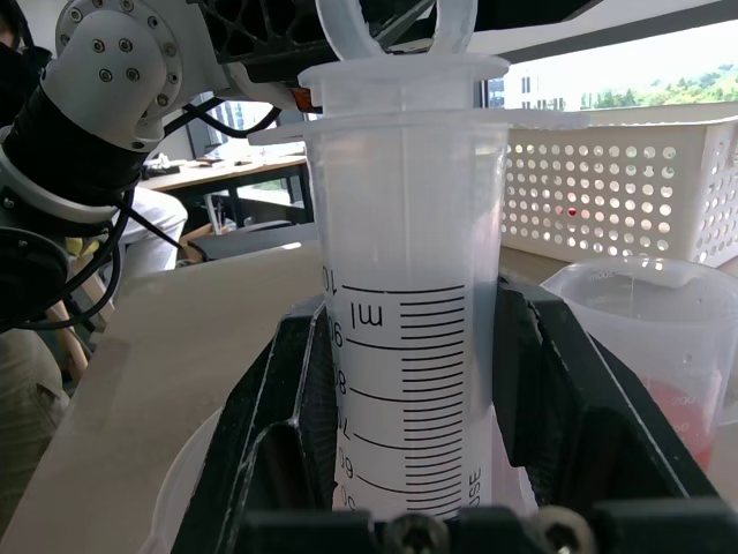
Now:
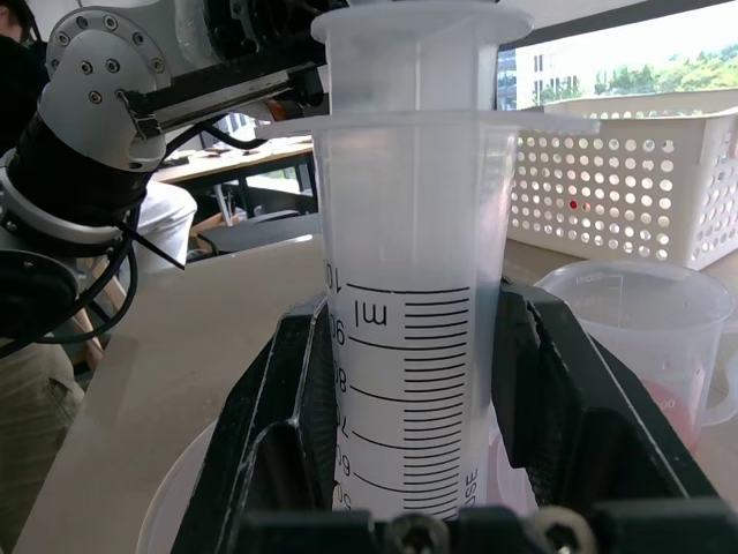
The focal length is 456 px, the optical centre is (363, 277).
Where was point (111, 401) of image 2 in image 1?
[99, 403]
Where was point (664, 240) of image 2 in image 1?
[664, 247]
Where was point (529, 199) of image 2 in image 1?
[528, 206]
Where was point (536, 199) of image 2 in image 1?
[535, 206]
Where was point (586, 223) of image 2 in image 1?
[585, 230]
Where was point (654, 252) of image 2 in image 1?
[653, 259]
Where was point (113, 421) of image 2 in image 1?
[102, 424]
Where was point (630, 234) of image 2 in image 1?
[629, 241]
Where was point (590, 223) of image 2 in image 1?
[590, 230]
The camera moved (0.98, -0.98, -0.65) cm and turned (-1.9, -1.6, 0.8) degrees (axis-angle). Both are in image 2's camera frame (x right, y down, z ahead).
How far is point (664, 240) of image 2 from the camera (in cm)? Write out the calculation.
Match in image 1: (664, 247)
Lens distortion: small
Corrected for the turn = (664, 247) rotated by (1.9, 1.6, -0.8) degrees = (683, 227)
Parallax in x = 683 - 664 = 19 px
Pixels from centre = 683 - 363 = 320 px
Depth = (focal length * move right - pixels from centre * move ahead) / parallax = (456 * 0.98 - 320 * (-0.65)) / 19 = (446.88 - (-208)) / 19 = 654.88 / 19 = 34.5 cm
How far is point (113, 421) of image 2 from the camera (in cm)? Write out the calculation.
Match in image 1: (102, 424)
Lens distortion: small
Corrected for the turn = (102, 424) rotated by (1.9, 1.6, -0.8) degrees = (123, 409)
Parallax in y = 409 - 421 = -12 px
Pixels from centre = 409 - 277 = 132 px
Depth = (focal length * move down - pixels from centre * move ahead) / parallax = (456 * (-0.98) - 132 * (-0.65)) / (-12) = (-446.88 - (-85.8)) / (-12) = -361.08 / (-12) = 30.1 cm
